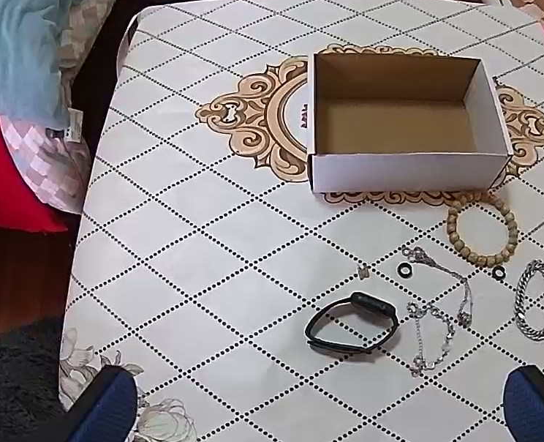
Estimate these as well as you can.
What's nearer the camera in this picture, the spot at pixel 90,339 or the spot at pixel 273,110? spot at pixel 90,339
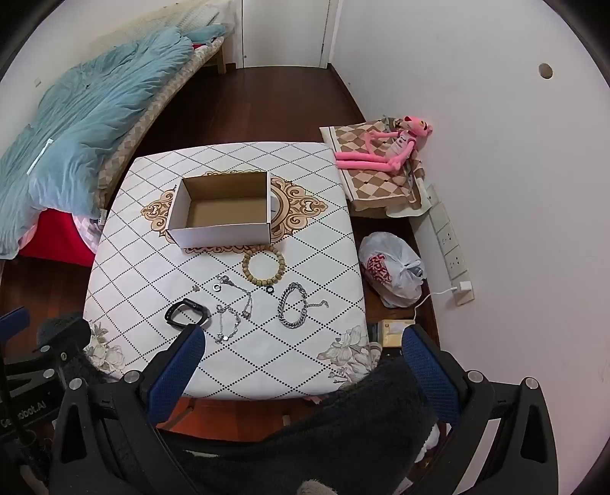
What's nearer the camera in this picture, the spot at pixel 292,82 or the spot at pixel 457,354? spot at pixel 457,354
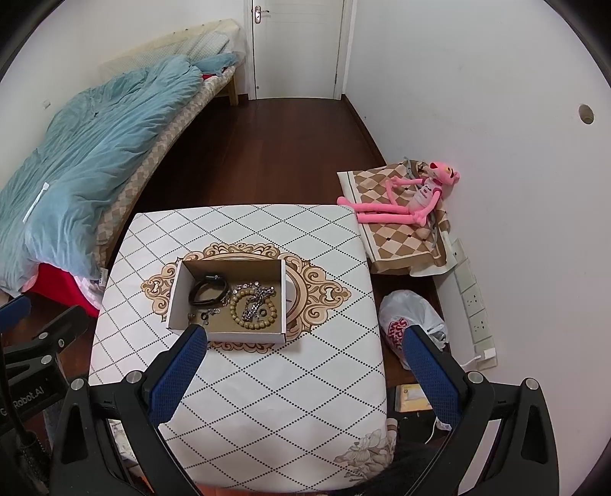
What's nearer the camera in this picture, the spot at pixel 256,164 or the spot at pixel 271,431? spot at pixel 271,431
